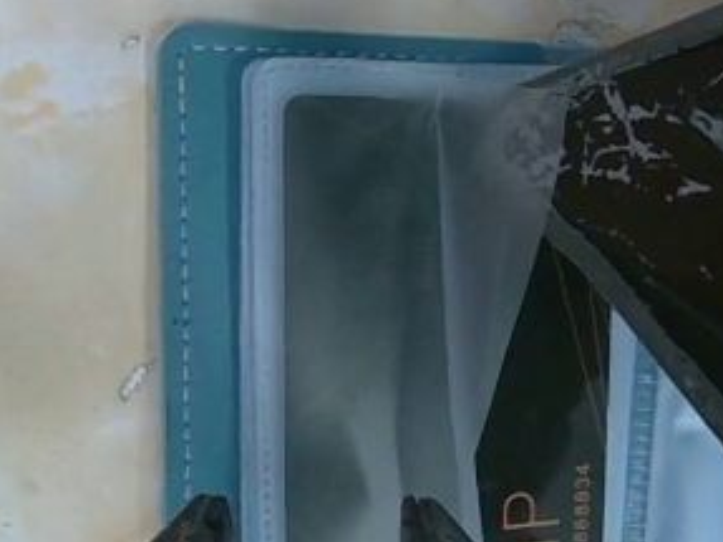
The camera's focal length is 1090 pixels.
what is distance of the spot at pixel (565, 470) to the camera ~7.1 inches
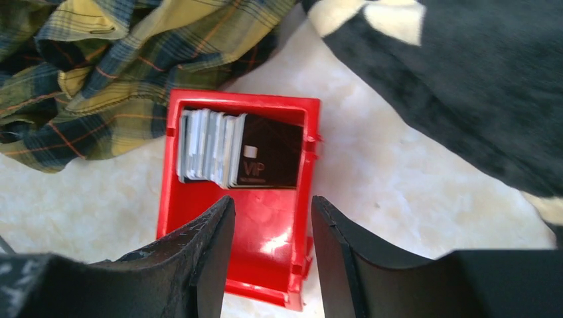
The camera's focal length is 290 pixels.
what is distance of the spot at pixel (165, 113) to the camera ~10.8 inches
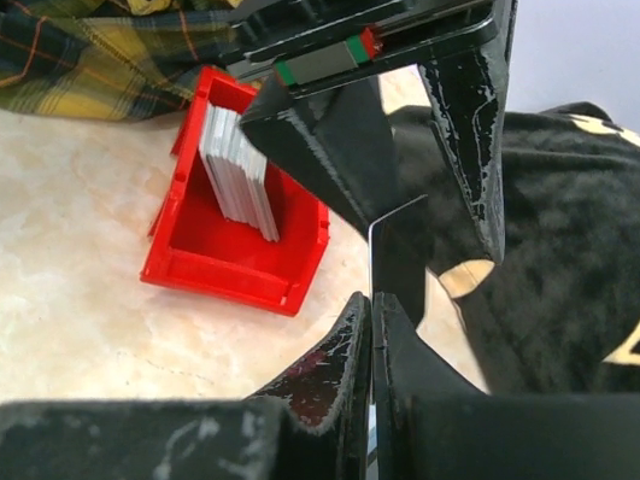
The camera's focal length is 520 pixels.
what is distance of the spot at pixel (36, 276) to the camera ~14.9 inches
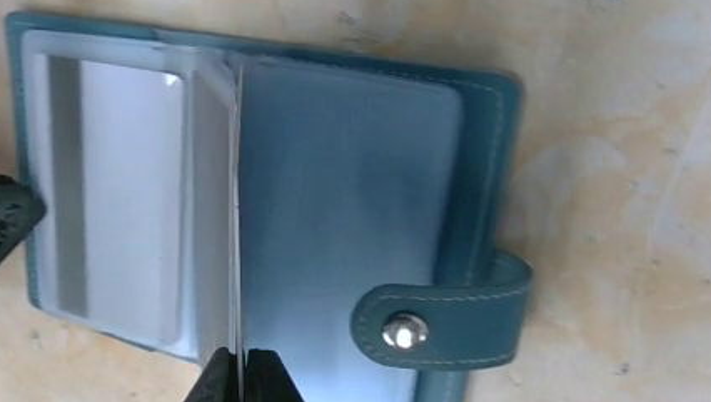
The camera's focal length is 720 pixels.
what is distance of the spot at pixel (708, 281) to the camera ~6.5 inches
